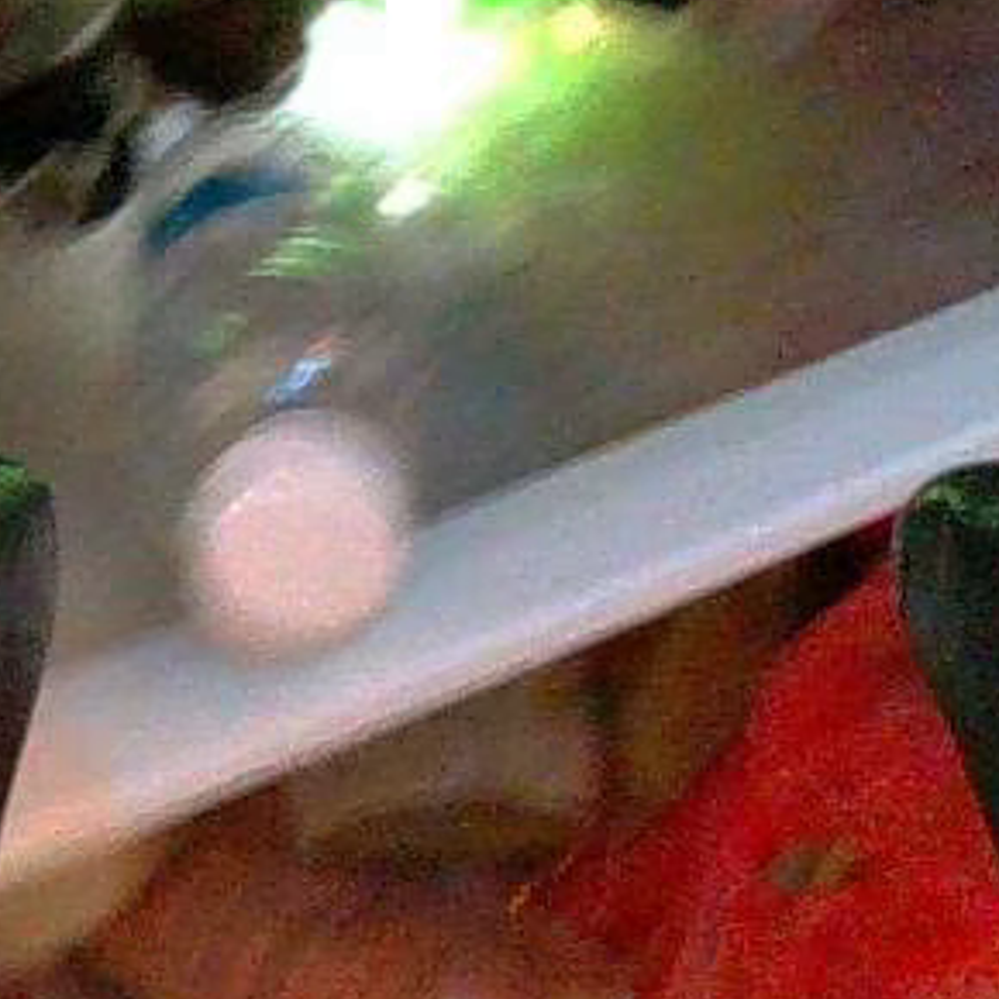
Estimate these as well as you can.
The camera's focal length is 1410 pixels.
**Can I get the width of the white cap at (297, 518) (meters)? Just the number.**
0.031

**The white cap at (297, 518) and the bottle at (273, 322): which is further from the camera?**
bottle

**Find the real distance, not the image one, between the white cap at (297, 518) and the bottle at (273, 322). Use meters. Just the number.**
0.050

